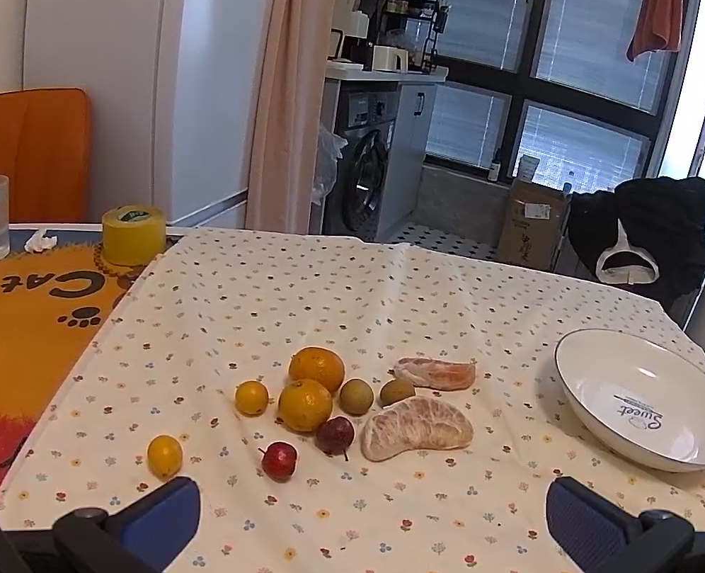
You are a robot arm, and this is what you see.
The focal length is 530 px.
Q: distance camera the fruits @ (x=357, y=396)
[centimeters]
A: About 39.8 centimeters
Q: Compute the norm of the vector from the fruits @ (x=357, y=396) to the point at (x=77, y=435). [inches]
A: About 8.5 inches
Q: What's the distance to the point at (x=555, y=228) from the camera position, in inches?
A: About 100.6 inches
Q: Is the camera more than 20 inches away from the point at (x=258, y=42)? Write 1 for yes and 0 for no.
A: 1
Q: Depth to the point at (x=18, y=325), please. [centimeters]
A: About 45.1 centimeters
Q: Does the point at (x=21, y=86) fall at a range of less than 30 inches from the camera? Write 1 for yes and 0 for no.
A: 0
